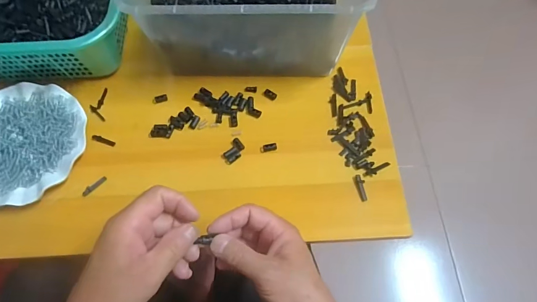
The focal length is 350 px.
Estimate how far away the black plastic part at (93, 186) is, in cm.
47.5
